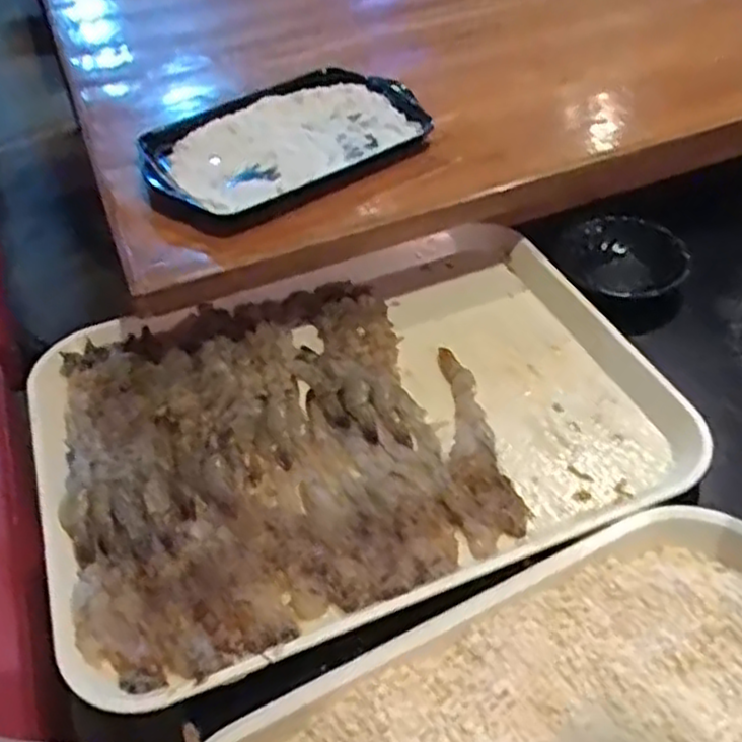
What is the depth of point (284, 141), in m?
0.528
